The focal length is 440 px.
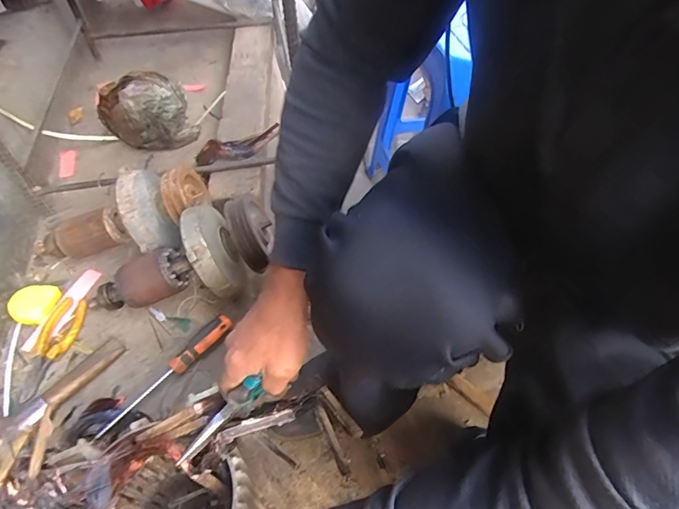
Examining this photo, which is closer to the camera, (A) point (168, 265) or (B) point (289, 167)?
(B) point (289, 167)

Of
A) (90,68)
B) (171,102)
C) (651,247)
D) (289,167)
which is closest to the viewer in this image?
(651,247)

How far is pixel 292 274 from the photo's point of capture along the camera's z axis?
0.416m

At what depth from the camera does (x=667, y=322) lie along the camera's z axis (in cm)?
26.6

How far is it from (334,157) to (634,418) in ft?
0.949

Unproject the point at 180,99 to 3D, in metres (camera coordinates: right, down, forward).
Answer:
(-0.354, -0.344, 0.969)

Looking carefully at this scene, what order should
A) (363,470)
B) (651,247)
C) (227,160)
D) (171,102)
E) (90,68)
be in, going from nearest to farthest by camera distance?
(651,247)
(363,470)
(227,160)
(171,102)
(90,68)

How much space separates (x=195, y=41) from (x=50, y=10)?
0.352 m

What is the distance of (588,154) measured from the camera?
0.234m

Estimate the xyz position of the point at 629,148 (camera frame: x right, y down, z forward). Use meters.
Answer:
(0.142, -0.052, 0.214)

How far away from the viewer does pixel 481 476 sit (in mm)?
286

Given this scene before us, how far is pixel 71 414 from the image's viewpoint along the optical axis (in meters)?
0.605

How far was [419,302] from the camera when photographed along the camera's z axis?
0.748ft

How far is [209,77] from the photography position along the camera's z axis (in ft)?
3.783

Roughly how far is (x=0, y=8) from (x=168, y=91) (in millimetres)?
502

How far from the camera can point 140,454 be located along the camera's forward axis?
42.2cm

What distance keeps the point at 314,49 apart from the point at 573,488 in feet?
1.183

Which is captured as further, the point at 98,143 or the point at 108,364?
the point at 98,143

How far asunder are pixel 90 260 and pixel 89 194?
0.663ft

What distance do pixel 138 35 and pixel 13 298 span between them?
878 millimetres

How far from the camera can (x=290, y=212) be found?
402 millimetres

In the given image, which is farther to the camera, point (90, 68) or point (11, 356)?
point (90, 68)

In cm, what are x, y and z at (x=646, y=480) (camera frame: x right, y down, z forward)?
(14.2, 10.4, 20.1)
